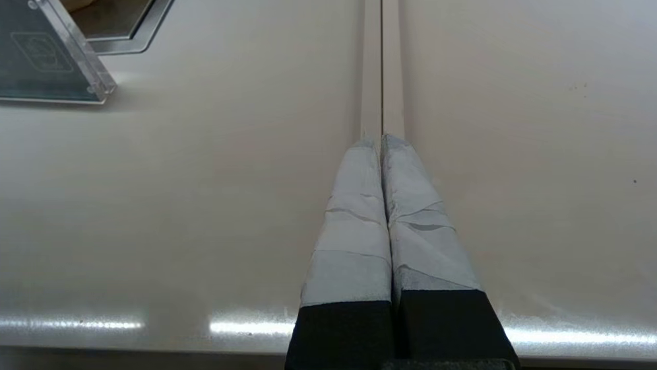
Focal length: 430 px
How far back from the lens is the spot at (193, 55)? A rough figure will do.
39 cm
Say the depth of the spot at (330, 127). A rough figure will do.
31 cm
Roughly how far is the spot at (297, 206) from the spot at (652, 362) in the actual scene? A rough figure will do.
20 cm
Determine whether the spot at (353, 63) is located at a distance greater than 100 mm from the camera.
yes
